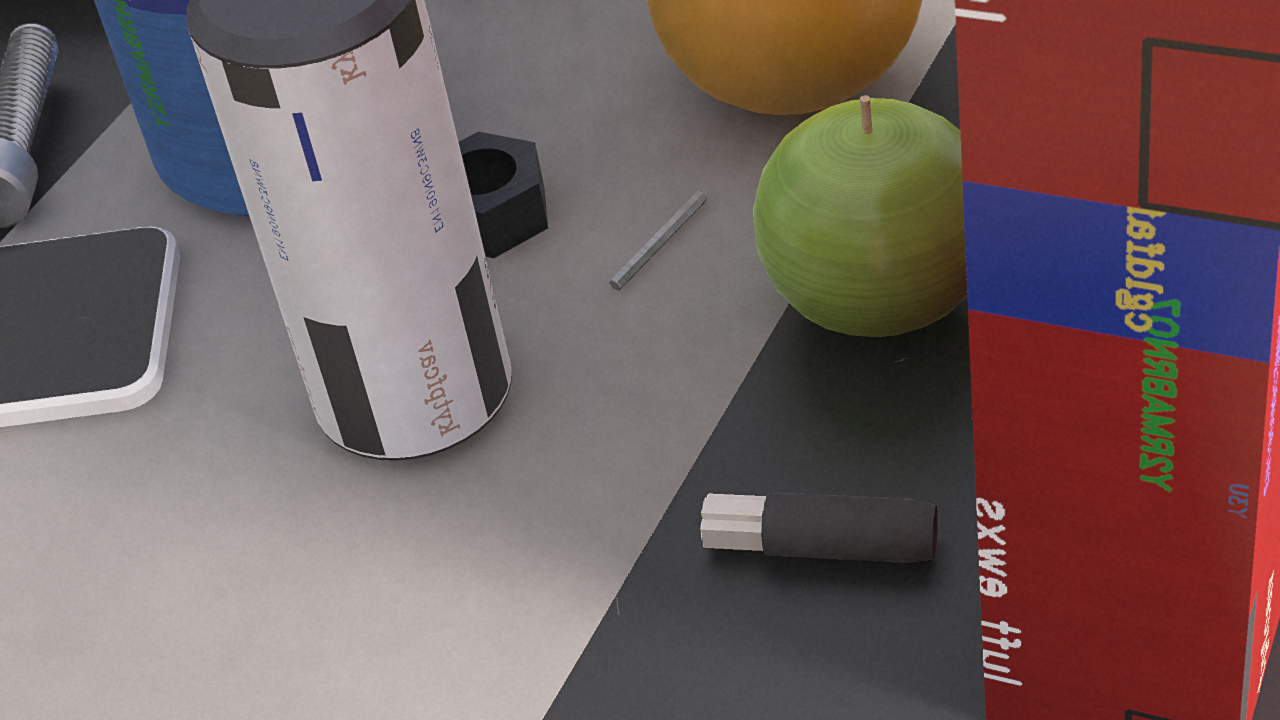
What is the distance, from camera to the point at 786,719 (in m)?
0.515

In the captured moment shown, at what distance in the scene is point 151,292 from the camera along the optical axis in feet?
2.092

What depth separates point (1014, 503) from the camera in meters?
0.453

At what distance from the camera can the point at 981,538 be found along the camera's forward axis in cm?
46.4

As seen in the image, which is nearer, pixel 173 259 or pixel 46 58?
pixel 173 259

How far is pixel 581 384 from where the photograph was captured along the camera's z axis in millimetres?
601

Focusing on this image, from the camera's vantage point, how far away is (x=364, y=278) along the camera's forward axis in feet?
1.773

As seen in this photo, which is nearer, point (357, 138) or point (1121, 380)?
point (1121, 380)

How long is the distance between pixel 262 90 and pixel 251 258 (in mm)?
158

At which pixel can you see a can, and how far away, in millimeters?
(360, 214), 527 millimeters

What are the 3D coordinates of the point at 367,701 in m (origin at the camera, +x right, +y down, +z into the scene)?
(-0.064, 0.080, 0.534)

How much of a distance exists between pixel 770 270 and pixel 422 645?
13.0 cm

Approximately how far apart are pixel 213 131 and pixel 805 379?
18.3 cm

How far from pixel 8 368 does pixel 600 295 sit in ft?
0.533

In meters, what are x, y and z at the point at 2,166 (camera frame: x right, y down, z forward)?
(-0.186, -0.056, 0.666)

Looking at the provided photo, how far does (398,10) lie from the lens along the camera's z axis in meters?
0.505

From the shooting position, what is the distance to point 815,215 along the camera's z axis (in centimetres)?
56.3
